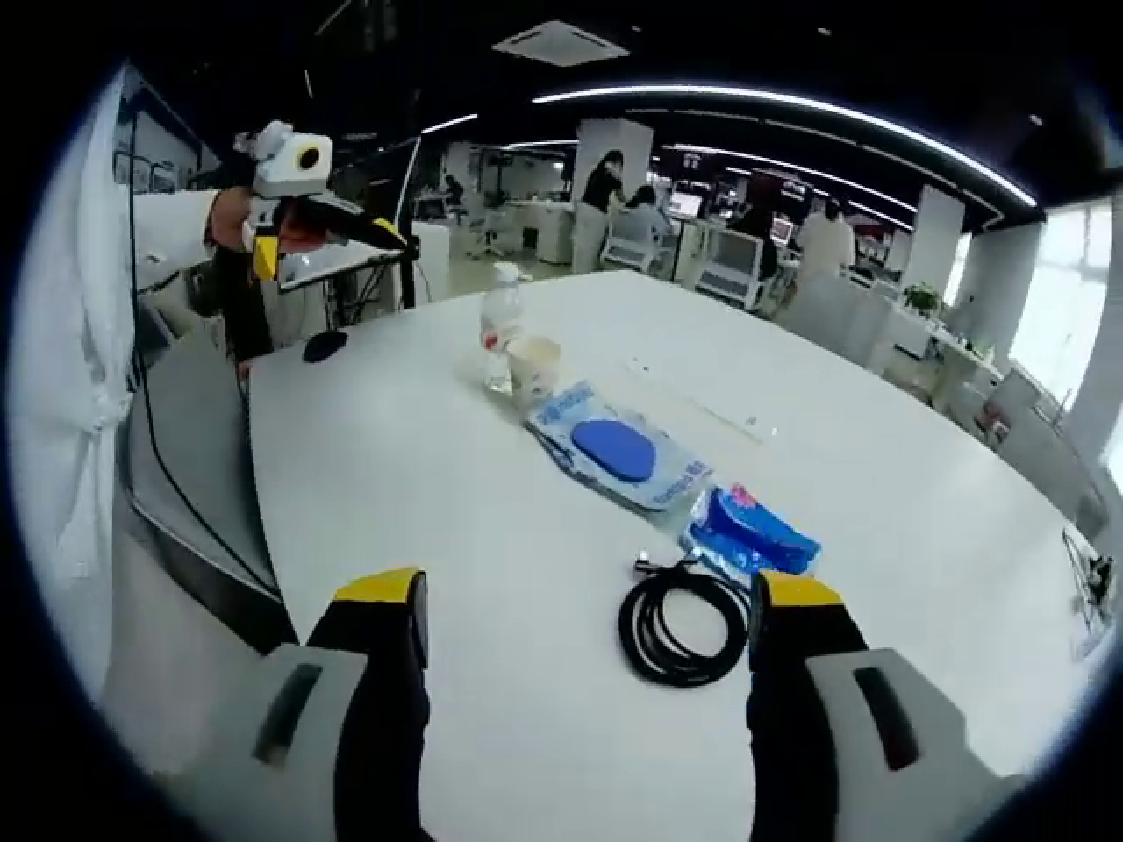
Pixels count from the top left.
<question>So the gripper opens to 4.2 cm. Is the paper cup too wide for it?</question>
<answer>yep</answer>
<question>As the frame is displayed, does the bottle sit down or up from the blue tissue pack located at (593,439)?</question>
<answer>up</answer>
